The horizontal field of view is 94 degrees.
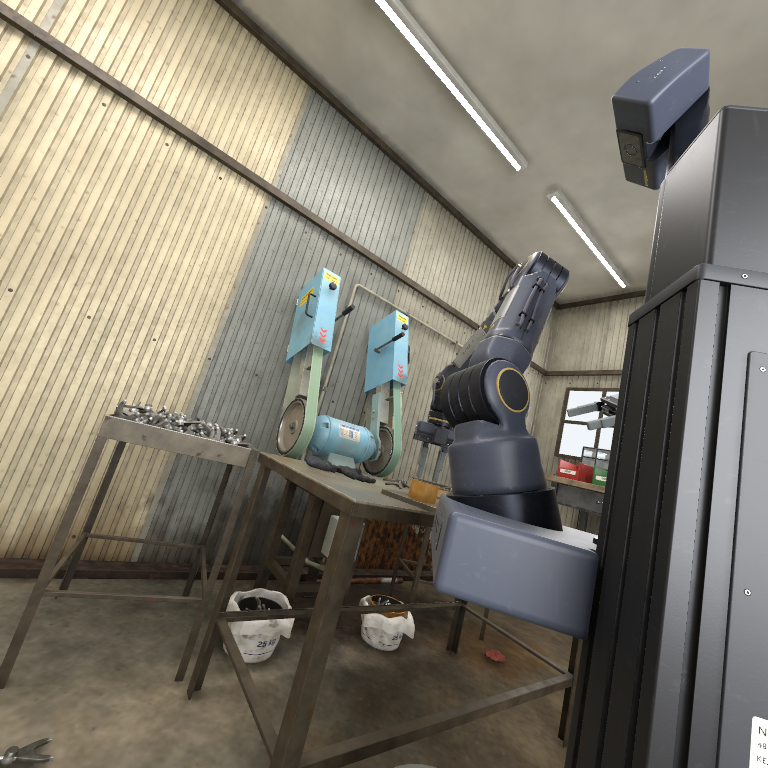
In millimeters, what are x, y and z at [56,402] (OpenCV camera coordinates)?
(-1253, 71, 1363)

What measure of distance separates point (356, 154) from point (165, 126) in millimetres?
1017

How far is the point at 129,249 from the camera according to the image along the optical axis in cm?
149.6

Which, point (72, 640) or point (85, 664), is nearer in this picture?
point (85, 664)

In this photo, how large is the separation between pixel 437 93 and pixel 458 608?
2538 millimetres

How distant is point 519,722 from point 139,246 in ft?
7.561

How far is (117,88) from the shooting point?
1436 mm

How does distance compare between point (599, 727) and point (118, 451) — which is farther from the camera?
point (118, 451)

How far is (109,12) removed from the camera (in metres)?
1.445

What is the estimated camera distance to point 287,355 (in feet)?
5.704

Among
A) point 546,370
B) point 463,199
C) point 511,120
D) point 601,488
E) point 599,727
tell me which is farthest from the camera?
point 546,370

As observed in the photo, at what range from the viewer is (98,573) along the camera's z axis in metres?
1.368

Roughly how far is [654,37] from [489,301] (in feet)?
5.503

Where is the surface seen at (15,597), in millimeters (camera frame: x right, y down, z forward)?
(-1178, 683, 1140)

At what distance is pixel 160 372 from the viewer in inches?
61.62

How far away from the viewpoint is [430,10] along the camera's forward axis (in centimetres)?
153.2

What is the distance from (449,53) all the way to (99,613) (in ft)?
8.746

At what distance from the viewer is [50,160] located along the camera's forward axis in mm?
1349

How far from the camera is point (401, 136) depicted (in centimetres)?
217.1

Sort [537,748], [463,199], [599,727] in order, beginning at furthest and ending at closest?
[463,199], [537,748], [599,727]

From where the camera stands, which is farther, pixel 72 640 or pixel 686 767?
pixel 72 640

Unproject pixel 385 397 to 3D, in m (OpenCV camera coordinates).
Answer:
(0.008, 0.072, 1.899)

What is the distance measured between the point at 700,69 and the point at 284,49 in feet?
6.917
